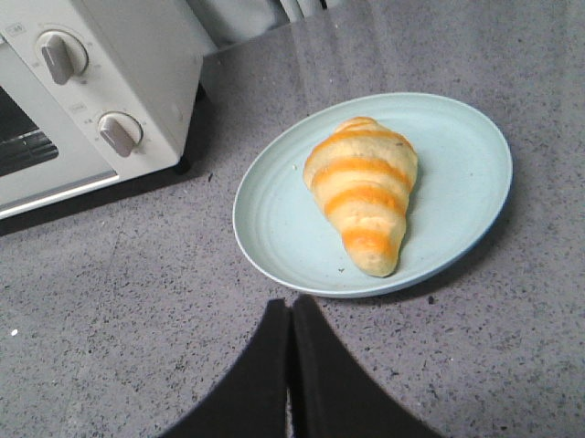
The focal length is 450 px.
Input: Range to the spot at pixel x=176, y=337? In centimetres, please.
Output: About 31.5 centimetres.
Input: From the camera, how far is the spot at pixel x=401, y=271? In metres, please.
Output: About 0.284 metres.
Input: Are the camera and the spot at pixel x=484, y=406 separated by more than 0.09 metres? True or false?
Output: True.
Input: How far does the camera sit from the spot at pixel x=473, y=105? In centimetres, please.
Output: About 37.6 centimetres.
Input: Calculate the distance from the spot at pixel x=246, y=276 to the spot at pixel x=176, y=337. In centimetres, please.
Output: About 6.3 centimetres.
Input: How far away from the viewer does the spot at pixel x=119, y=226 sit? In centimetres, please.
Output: About 42.9 centimetres.
